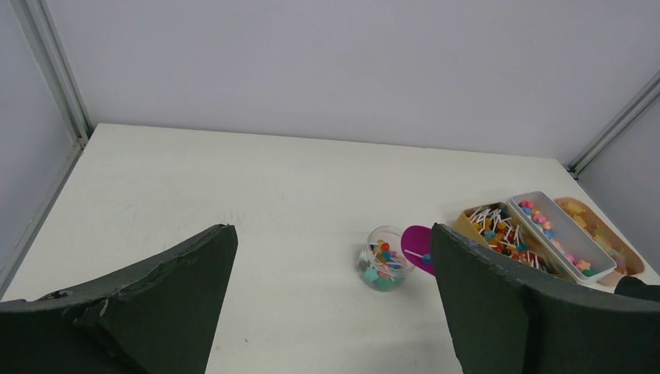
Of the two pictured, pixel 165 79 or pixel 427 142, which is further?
pixel 427 142

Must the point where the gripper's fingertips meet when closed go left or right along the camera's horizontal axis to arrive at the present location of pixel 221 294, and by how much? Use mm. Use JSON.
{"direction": "left", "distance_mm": 43}

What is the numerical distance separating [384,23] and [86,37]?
0.501m

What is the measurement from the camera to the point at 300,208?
60.4cm

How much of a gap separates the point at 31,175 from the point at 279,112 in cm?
43.1

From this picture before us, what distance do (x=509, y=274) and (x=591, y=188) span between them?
1035 millimetres

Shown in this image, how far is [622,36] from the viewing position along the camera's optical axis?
2.188ft

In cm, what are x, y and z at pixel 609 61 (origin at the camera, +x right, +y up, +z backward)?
(58.1, 27.5, -70.3)

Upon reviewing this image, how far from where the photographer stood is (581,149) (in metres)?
0.892

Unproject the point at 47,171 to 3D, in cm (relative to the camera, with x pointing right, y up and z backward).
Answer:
(-50.0, 3.6, -58.2)

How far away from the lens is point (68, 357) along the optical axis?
0.193ft

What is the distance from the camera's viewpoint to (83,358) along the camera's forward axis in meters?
0.062

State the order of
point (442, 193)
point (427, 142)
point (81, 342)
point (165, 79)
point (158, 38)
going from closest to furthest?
point (81, 342)
point (158, 38)
point (165, 79)
point (442, 193)
point (427, 142)

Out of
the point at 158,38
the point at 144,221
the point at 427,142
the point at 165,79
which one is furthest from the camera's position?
the point at 427,142

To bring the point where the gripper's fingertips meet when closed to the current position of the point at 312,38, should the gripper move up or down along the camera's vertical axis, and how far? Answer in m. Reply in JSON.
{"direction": "up", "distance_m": 0.289}

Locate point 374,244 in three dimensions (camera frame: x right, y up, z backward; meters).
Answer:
(0.063, -0.082, -0.528)

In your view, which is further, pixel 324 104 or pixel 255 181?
pixel 324 104

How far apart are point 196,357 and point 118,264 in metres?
0.440

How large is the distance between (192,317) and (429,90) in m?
0.693

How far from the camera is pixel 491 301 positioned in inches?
3.55

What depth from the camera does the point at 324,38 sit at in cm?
60.0

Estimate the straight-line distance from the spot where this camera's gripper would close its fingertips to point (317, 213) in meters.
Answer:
0.455

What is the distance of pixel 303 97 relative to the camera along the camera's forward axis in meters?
0.682

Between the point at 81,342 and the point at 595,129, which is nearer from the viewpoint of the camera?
the point at 81,342

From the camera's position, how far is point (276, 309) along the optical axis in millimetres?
467

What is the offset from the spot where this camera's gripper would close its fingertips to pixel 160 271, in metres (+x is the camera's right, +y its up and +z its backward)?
(-0.045, -0.003, 0.059)

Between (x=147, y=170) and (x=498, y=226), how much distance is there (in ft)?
2.152
